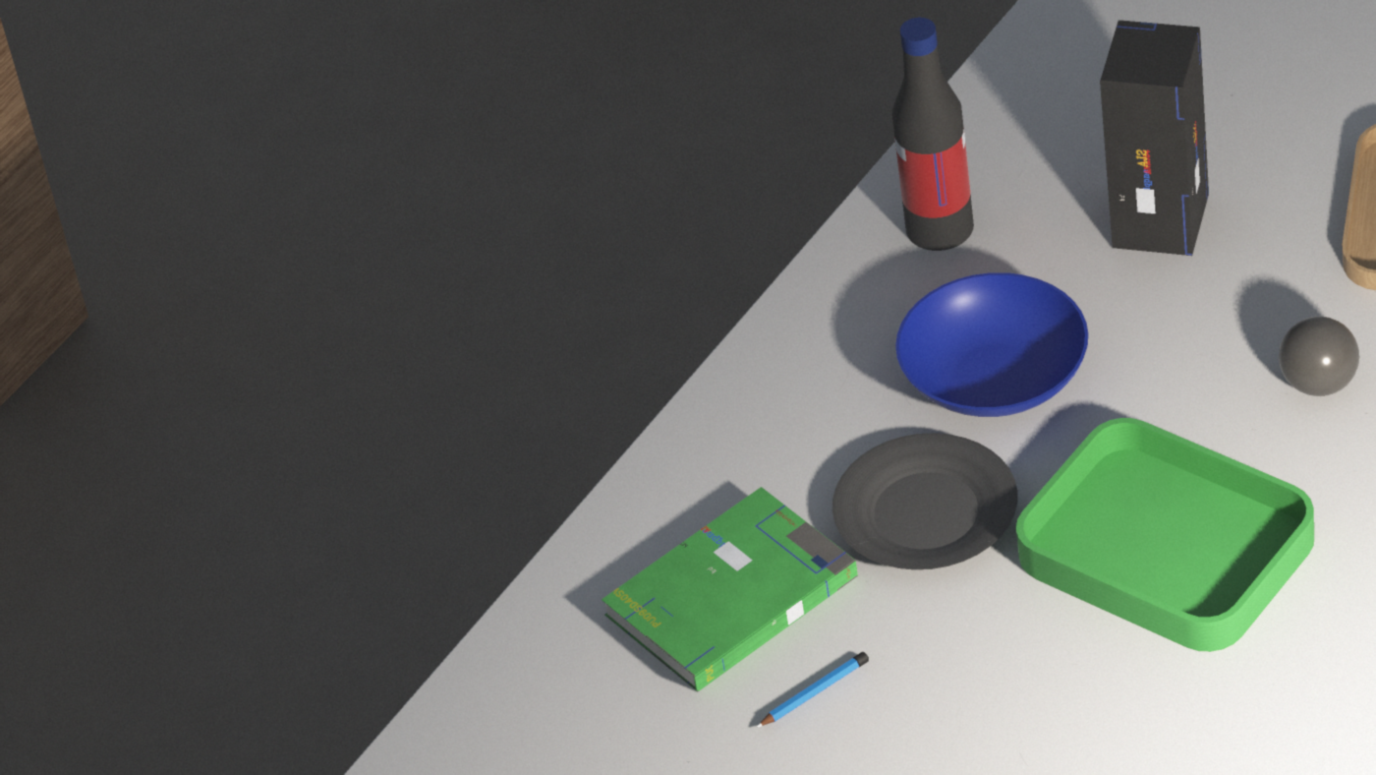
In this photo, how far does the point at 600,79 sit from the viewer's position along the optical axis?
5522mm

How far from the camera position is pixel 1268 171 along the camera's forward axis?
4.086m

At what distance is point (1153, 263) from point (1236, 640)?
43.9cm

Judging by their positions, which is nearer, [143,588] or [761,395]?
[761,395]

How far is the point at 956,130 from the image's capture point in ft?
13.062

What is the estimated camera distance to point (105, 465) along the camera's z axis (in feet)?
16.959

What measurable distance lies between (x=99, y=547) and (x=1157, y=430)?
162.1 cm

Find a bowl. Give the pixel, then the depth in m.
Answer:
(992, 343), 3.973 m

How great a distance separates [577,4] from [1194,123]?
69.65 inches

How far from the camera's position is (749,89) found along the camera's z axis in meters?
5.478

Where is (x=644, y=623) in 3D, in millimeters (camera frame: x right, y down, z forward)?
(-35, 191, 3777)

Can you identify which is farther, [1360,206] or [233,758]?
[233,758]

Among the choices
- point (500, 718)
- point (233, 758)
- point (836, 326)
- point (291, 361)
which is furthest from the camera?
point (291, 361)

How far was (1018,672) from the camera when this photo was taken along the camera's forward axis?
3719 millimetres

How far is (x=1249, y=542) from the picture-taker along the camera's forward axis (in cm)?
378.2

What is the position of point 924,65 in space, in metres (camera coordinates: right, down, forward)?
(0.199, -0.272, 3.932)

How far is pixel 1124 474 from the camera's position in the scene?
385.1 centimetres

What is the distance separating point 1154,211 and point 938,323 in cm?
21.1

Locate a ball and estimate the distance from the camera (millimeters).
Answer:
(1319, 356), 3843 millimeters
